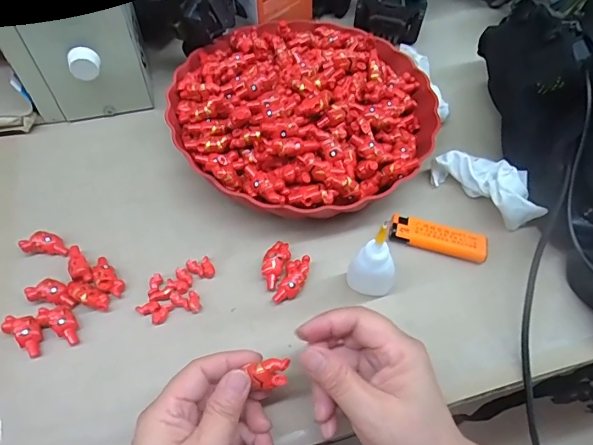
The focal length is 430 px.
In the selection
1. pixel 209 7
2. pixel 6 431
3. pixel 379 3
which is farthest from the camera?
pixel 379 3

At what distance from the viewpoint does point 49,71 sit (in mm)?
392

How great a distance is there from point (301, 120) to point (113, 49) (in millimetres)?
195

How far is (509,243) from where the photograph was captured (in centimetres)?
36.9

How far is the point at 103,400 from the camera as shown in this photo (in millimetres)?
296

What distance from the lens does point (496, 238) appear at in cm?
37.5

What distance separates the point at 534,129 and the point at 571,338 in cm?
17.4

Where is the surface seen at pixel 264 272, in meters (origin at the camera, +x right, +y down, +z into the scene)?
(-0.025, 0.039, 0.341)

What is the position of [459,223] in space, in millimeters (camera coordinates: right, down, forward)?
(150, 1, 397)

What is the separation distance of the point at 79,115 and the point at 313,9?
12.03 inches

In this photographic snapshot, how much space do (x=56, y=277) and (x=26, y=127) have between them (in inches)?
7.07

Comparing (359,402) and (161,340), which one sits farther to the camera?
(161,340)

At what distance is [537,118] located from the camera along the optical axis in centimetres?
36.9

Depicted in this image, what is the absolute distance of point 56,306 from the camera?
0.322 metres

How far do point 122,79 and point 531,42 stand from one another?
0.376 metres

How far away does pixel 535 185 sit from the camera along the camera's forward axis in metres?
0.375

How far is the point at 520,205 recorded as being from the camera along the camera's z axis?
1.173 feet

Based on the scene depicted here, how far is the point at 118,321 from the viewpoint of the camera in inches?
12.83

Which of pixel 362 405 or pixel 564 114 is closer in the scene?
pixel 362 405

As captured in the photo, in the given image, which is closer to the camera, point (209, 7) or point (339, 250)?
point (339, 250)

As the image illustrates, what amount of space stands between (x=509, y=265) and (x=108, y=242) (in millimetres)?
334

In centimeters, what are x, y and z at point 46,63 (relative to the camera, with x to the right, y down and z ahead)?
(-22.3, -14.2, 38.5)

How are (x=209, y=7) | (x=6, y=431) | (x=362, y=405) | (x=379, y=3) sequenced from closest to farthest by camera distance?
(x=362, y=405)
(x=6, y=431)
(x=209, y=7)
(x=379, y=3)
